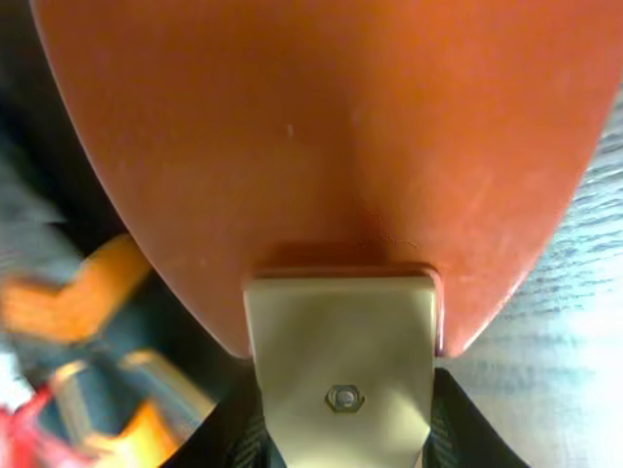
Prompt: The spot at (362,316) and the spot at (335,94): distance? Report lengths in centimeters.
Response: about 3.8 cm

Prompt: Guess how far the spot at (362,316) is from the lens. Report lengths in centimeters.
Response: about 7.2 cm

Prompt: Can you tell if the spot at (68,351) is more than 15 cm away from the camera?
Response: nope

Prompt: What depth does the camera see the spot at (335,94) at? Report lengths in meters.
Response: about 0.071 m

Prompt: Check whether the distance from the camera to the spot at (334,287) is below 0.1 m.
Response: yep

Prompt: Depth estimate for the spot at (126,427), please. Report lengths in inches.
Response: about 4.3 in

